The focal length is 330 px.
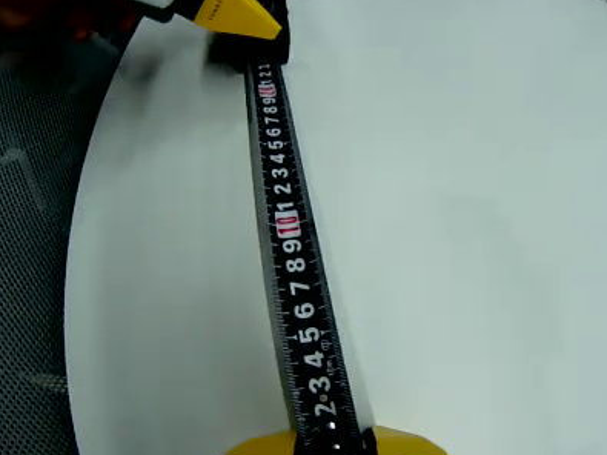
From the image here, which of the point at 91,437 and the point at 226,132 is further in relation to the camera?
the point at 226,132

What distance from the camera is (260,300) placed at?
14.6 centimetres

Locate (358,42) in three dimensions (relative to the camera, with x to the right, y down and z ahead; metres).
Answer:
(0.040, -0.153, 0.232)

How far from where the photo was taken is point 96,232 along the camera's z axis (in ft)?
0.57

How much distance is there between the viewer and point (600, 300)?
12.6 cm

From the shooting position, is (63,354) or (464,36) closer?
(63,354)

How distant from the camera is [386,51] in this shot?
8.82 inches

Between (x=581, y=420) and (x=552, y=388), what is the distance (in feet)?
0.10

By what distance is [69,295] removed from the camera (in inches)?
6.22

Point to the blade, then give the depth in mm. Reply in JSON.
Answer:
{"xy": [297, 283], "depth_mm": 130}

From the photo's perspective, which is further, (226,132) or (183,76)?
(183,76)

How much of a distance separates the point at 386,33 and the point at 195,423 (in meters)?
0.30

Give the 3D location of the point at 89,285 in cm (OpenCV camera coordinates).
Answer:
(-12.7, 2.8, 15.9)

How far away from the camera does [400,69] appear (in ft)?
0.70

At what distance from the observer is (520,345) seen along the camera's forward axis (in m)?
0.12

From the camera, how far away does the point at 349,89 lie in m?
0.20

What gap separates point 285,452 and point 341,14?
325mm

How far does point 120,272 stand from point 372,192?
14.4cm
